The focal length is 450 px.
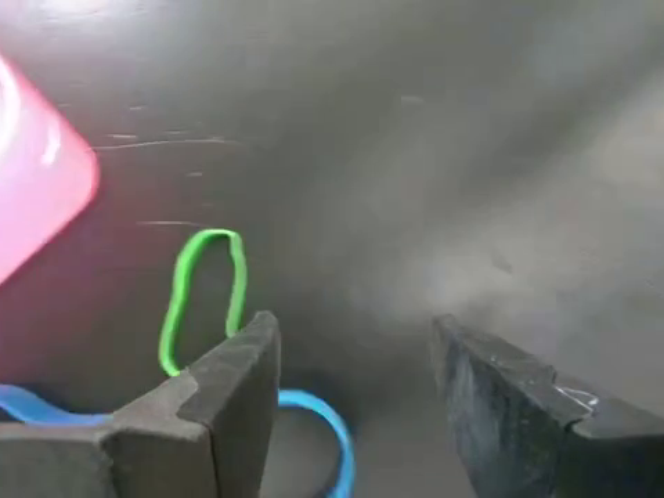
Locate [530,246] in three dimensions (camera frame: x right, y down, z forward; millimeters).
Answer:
(82, -1, 188)

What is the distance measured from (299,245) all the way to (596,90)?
14.6 cm

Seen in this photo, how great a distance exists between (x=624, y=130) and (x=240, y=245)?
0.561 feet

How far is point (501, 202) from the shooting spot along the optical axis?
0.189 m

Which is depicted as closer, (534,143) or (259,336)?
(259,336)

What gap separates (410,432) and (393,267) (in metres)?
0.065

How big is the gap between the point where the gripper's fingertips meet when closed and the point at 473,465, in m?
0.038

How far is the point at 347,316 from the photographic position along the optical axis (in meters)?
0.181

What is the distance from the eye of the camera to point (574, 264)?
0.615 feet

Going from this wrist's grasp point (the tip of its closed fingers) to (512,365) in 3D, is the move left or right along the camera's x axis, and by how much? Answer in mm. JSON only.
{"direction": "right", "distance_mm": 24}

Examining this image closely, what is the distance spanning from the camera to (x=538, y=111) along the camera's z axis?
195 mm

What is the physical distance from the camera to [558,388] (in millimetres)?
69

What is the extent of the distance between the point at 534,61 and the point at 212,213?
154 millimetres

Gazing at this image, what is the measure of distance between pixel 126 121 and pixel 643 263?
0.736 ft

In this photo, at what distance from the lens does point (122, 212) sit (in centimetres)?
18.1

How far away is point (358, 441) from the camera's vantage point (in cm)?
17.5

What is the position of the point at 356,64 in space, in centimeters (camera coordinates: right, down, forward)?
(1.0, -8.0, 19.4)

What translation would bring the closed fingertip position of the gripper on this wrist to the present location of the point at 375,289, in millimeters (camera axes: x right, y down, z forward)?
(11, -4, 73)

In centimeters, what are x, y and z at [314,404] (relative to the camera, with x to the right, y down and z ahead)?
(-0.7, 5.9, 16.8)

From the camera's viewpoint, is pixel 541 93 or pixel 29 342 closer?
pixel 29 342

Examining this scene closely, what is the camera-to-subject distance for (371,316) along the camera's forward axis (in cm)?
18.1

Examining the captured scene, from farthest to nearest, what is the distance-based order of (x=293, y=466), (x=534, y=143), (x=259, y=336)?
1. (x=534, y=143)
2. (x=293, y=466)
3. (x=259, y=336)

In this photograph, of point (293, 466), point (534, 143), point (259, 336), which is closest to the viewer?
point (259, 336)

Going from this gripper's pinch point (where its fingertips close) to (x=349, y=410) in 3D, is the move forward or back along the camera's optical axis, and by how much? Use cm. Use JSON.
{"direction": "forward", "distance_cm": 6.6}

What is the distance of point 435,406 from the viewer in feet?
0.584
